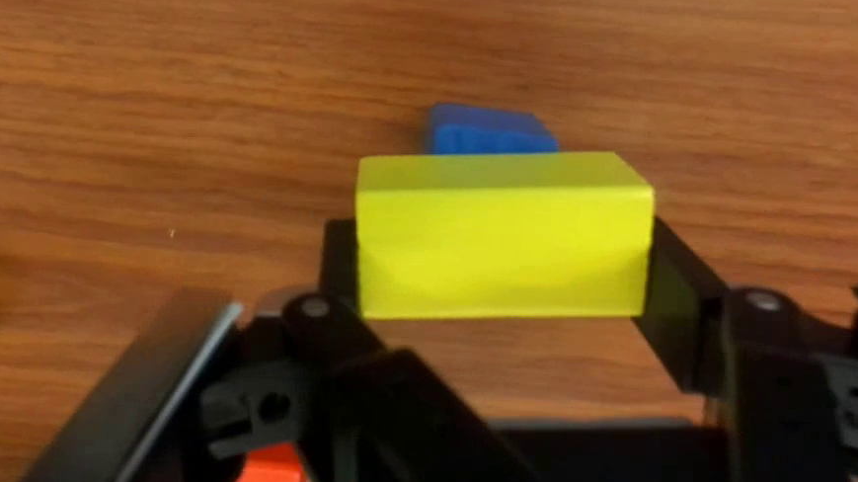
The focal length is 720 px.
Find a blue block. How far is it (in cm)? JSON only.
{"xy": [490, 130], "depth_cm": 17.8}
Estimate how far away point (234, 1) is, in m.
0.200
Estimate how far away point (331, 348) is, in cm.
10.9
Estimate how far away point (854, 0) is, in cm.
19.0
